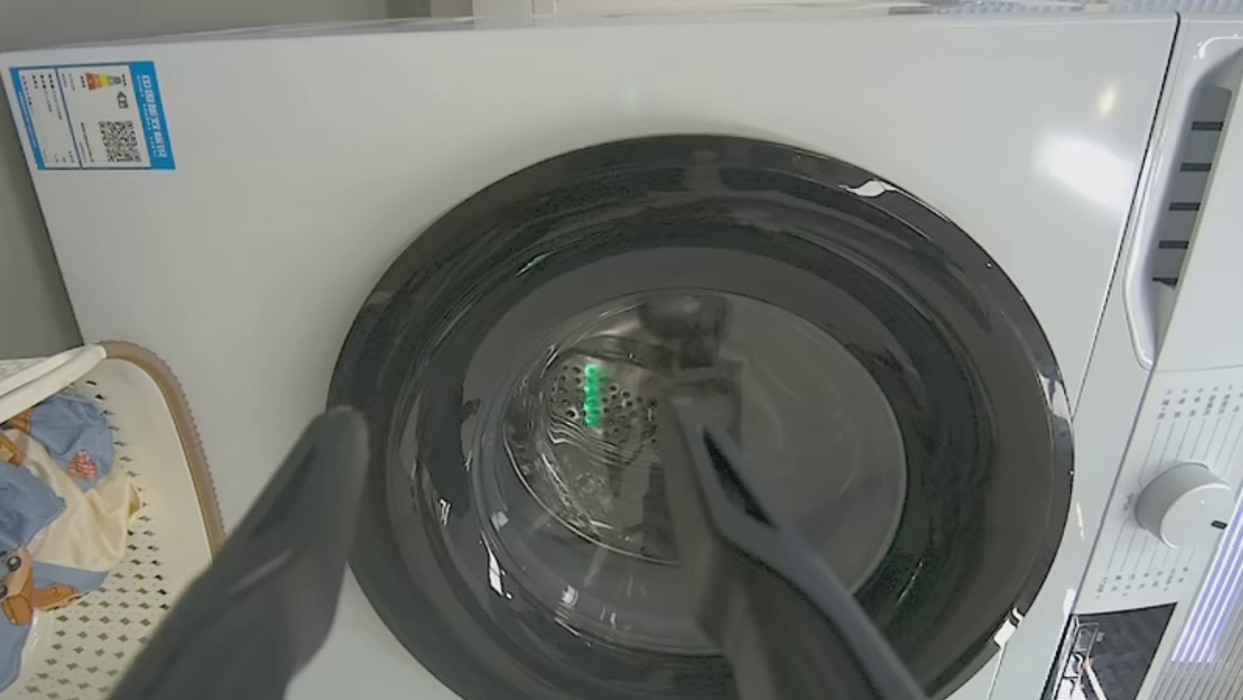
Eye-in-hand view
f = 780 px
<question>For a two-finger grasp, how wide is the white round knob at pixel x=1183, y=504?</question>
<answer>Probably around 0.055 metres.</answer>
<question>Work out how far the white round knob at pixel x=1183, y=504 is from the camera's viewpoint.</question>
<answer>I'd say 0.446 metres.</answer>
